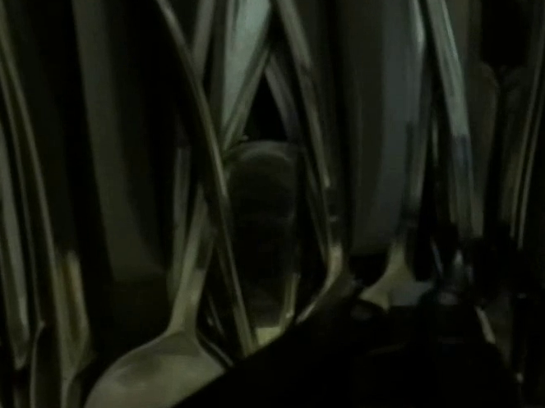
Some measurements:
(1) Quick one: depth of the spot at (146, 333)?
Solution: It's 0.164 m away.
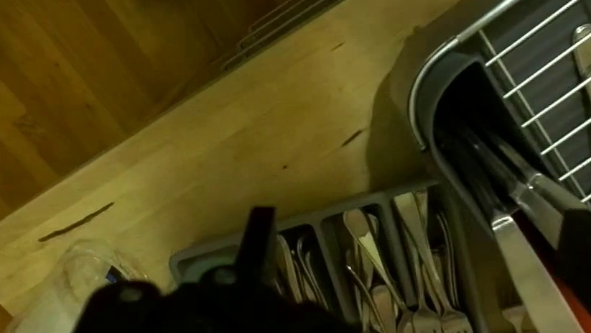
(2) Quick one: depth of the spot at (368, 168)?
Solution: It's 0.480 m away.
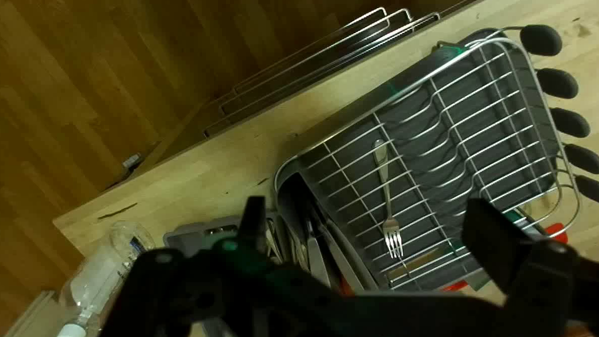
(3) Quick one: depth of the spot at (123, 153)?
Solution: It's 1.584 m away.
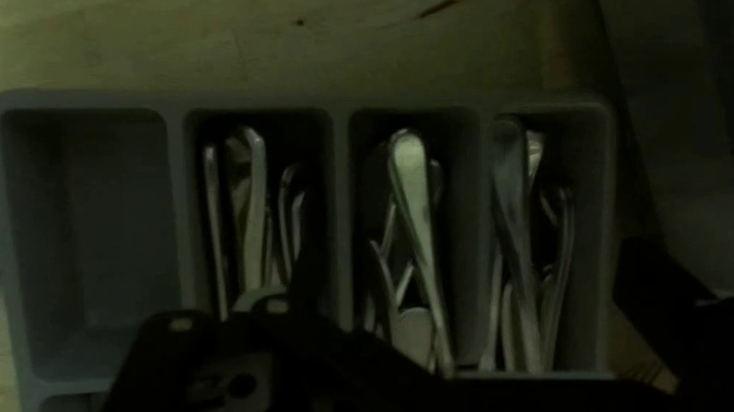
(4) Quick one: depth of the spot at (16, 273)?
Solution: It's 0.210 m away.
